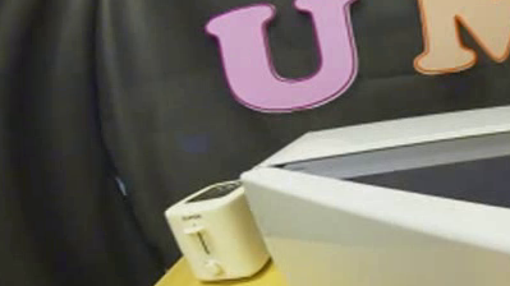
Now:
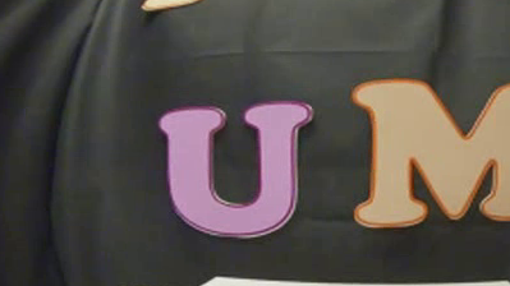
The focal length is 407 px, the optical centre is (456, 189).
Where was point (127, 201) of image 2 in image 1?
[184, 107]
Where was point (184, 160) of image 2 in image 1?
[239, 52]
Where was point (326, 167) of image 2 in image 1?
[379, 34]
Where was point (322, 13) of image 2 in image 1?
out of view
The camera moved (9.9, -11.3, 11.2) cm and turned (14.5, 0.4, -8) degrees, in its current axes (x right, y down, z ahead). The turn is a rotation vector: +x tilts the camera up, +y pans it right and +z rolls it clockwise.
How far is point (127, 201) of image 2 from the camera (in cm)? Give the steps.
Match in image 1: (184, 107)
Lens distortion: too large to triangulate
Depth ≈ 59.6 cm
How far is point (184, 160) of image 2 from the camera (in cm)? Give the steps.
Match in image 1: (239, 52)
Lens distortion: too large to triangulate
Depth ≈ 61.7 cm
